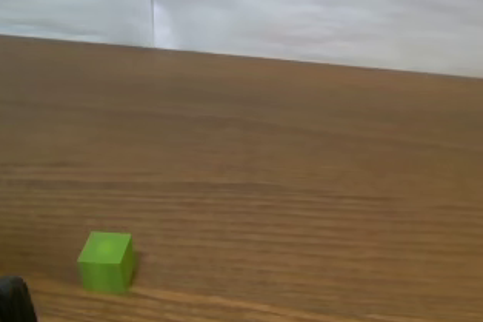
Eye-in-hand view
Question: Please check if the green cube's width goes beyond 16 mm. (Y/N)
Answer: Y

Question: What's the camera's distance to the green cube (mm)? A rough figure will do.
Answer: 307 mm

